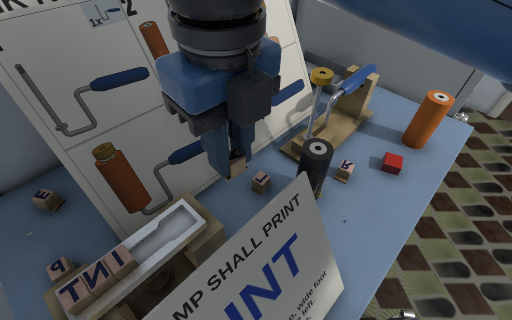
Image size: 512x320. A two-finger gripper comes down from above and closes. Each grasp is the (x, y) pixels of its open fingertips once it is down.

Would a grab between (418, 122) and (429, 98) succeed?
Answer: Yes

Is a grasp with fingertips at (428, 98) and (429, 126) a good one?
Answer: Yes

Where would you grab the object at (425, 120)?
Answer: [[412, 105], [451, 120]]

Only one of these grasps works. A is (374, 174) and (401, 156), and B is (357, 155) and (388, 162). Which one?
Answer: A

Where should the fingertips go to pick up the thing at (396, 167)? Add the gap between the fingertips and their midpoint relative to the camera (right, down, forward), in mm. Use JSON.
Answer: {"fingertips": [[374, 161], [406, 170]], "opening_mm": 52, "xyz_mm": [227, 10, 444]}

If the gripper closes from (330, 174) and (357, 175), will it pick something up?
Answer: No

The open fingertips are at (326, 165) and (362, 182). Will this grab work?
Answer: Yes

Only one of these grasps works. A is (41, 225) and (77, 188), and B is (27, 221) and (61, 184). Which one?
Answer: B

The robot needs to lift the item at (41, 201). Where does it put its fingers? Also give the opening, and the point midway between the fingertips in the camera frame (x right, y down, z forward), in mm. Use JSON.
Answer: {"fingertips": [[39, 215], [60, 191]], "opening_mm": 42, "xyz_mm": [-302, 63, 385]}

